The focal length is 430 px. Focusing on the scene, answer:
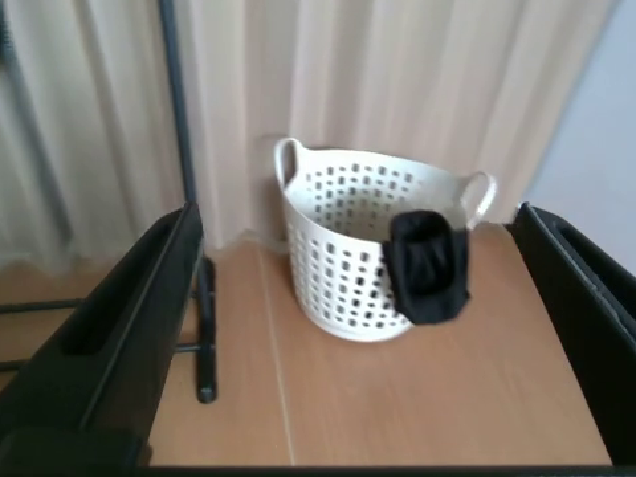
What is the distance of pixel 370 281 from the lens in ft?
2.915

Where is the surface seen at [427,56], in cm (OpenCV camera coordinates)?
(26.6, -44.2, 104.5)

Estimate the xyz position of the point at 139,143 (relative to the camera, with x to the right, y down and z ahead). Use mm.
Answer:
(-409, -218, 1004)

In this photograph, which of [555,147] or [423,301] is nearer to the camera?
[423,301]

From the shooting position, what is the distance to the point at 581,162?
115.4 cm

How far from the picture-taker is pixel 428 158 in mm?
1245

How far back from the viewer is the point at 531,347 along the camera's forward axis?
3.500 ft

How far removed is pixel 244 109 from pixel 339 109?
0.237 m

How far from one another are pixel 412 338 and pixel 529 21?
819 millimetres

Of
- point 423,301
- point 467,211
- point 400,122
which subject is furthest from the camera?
point 400,122

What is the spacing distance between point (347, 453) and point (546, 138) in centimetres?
102.7

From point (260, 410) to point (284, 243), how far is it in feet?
1.711

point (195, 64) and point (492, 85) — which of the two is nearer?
point (195, 64)

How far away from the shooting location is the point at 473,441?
0.862 meters

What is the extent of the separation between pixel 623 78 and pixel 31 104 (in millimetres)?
1314

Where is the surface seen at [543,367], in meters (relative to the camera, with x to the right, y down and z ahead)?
(0.541, 0.310, 1.019)

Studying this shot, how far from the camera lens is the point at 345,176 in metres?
1.139

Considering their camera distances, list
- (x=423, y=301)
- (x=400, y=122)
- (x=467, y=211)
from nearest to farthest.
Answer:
(x=423, y=301) → (x=467, y=211) → (x=400, y=122)

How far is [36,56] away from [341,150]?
0.670 meters

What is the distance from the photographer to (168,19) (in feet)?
2.043

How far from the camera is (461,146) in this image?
4.040 feet

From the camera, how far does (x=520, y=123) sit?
1.228m
